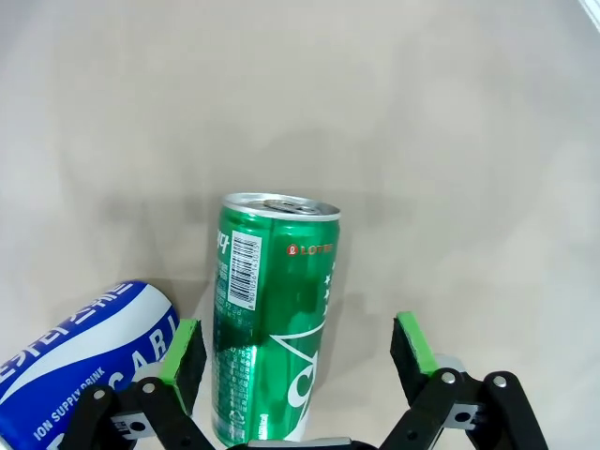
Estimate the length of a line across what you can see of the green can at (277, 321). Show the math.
True span ≈ 4.7 cm
Edges: (213, 317), (323, 324)
Span in the image = √((323 - 213)² + (324 - 317)²) = 110 px
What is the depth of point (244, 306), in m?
0.128
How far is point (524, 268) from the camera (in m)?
0.167
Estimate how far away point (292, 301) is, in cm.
12.7
